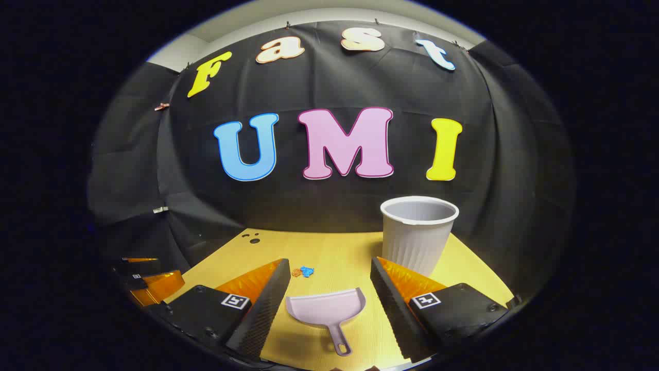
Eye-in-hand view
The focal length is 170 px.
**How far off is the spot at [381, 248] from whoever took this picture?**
60.9 cm

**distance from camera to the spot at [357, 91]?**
53.9 cm

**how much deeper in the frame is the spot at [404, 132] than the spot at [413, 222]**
25.6 cm

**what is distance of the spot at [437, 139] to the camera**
56.9 cm

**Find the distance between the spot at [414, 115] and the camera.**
55.3 cm

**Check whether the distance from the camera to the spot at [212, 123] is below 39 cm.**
no

